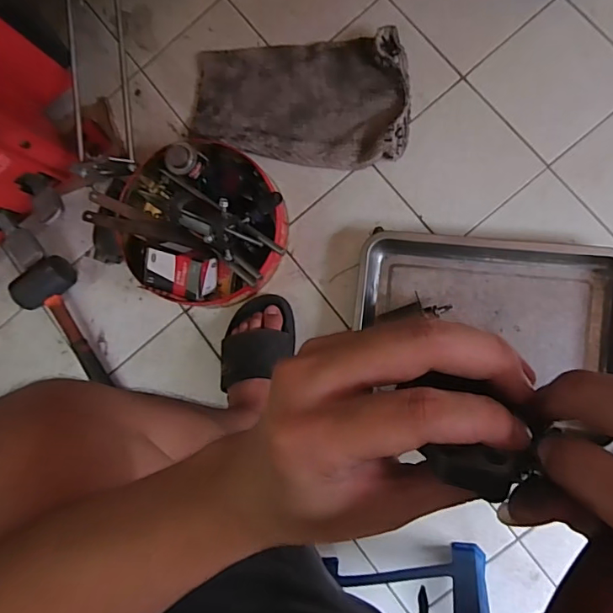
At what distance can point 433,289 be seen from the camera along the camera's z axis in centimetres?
74.4

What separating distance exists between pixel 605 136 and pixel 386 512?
740 millimetres

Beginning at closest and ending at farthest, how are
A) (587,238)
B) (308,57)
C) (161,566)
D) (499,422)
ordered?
(499,422) → (161,566) → (587,238) → (308,57)

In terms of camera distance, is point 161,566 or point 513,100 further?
point 513,100

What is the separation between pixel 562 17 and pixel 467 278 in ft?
1.422

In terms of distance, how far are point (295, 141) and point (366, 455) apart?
0.719 m

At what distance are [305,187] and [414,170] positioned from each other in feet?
0.595

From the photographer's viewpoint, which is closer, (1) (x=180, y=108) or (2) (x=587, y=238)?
(2) (x=587, y=238)

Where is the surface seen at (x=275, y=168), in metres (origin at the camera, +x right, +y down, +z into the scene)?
(-0.048, -0.230, 0.804)

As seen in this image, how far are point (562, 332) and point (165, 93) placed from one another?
2.544 ft

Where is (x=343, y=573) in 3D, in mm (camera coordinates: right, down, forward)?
(59, 397, 722)

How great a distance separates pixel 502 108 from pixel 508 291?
29.1 centimetres

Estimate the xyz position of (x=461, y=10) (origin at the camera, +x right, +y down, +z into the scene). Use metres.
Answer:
(0.256, -0.485, 0.764)

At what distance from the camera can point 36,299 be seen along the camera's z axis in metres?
0.844

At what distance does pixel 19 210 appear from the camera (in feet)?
2.792

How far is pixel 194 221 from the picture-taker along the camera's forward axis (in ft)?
2.348

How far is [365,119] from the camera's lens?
769 mm

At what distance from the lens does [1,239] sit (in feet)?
2.891

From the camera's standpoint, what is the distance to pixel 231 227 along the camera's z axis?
72.0 cm

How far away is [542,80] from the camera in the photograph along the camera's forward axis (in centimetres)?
72.2

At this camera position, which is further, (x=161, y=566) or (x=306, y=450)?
(x=161, y=566)

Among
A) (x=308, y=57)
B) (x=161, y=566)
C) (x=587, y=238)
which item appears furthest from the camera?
(x=308, y=57)

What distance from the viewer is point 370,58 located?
30.31 inches
